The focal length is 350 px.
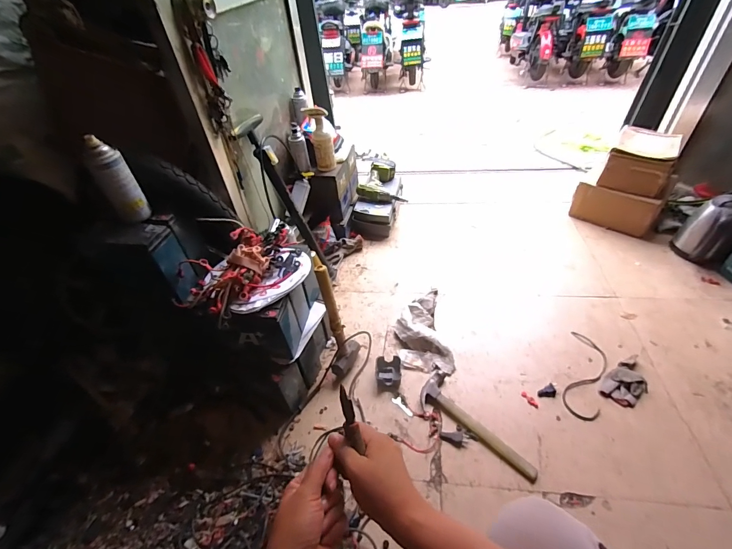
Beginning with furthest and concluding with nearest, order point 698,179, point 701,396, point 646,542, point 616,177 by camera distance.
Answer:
1. point 698,179
2. point 616,177
3. point 701,396
4. point 646,542

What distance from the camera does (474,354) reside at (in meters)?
1.05

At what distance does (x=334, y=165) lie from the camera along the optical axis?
4.370 ft

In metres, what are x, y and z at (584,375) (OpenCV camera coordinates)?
(0.605, 0.280, 0.967)

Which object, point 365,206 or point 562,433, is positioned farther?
point 365,206

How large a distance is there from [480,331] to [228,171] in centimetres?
88.2

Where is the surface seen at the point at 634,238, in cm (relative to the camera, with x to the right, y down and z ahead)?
(105.7, -14.1, 137.7)

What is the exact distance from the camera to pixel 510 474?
2.680 feet

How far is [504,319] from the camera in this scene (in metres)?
1.14

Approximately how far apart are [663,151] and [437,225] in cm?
82.9

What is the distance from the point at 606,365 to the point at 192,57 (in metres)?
1.33

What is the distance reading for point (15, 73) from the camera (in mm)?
889

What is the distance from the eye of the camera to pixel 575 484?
2.610ft

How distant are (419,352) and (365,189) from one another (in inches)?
30.47

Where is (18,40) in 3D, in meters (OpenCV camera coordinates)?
(-0.898, -0.605, 0.905)

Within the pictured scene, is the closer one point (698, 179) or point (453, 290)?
point (453, 290)

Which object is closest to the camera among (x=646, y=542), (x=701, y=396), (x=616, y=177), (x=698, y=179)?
(x=646, y=542)

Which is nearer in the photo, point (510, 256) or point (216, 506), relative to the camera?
point (216, 506)

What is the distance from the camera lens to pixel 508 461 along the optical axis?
0.83 meters

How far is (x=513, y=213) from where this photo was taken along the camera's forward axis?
63.96 inches

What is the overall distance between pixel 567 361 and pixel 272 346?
82.9cm

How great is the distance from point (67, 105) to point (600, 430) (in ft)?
5.02

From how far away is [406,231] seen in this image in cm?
153.2
